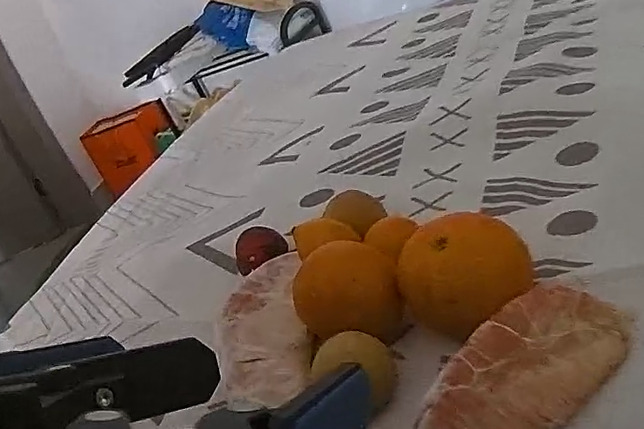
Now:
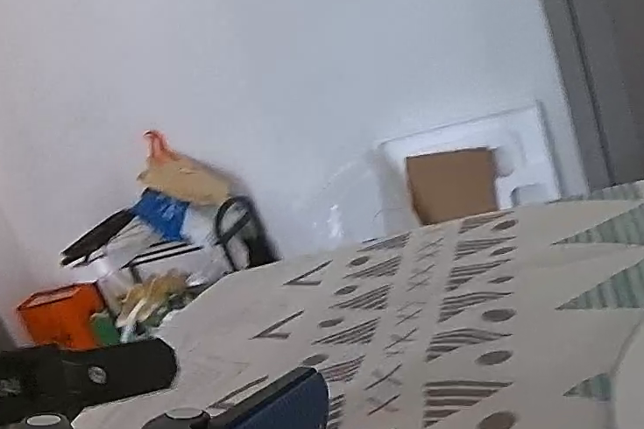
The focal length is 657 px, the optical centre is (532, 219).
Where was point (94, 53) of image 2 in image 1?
out of view
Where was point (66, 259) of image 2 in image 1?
[128, 80]
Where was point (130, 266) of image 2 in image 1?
[194, 80]
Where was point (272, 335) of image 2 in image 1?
[331, 91]
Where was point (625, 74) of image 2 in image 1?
out of view
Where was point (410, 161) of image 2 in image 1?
out of view
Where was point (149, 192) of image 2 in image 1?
[212, 4]
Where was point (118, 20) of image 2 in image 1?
out of view
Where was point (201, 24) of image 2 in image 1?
out of view
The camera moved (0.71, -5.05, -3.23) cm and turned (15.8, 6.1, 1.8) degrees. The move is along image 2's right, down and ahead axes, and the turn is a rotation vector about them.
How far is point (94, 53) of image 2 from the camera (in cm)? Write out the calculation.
In image 1: out of view, so can't triangulate
Estimated depth ≈ 172.7 cm
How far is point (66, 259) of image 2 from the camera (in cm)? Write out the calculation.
In image 1: (128, 80)
Lens distortion: too large to triangulate
Estimated depth ≈ 173.1 cm
